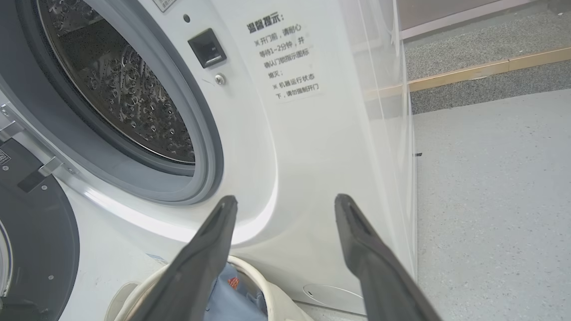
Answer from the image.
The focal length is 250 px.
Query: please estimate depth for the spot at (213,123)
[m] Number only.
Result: 0.232
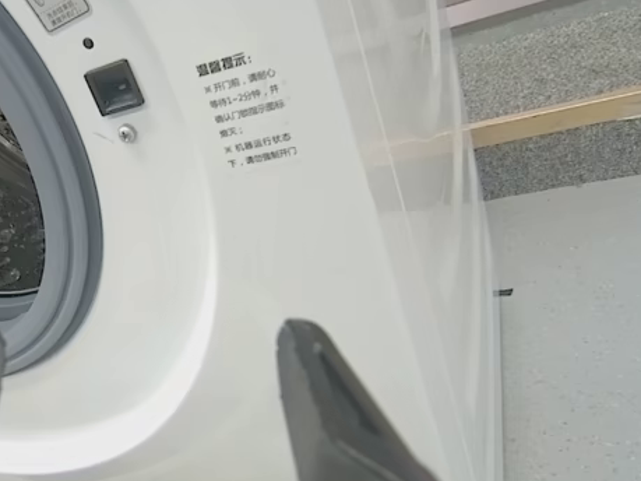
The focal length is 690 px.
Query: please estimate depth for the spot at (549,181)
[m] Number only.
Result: 0.998
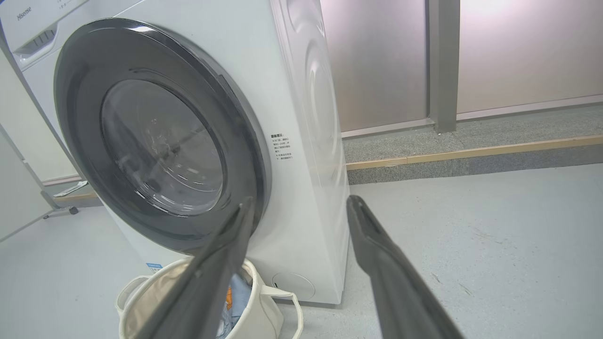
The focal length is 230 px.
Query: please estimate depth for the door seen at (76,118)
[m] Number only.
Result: 0.490
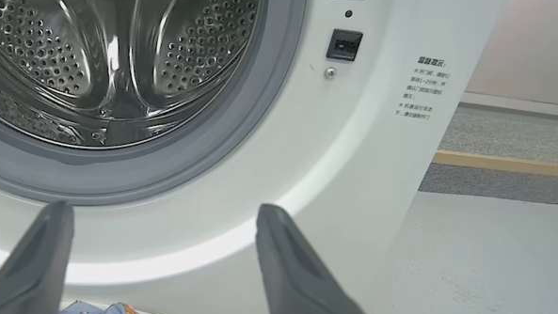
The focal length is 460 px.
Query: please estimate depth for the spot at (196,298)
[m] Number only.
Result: 0.452
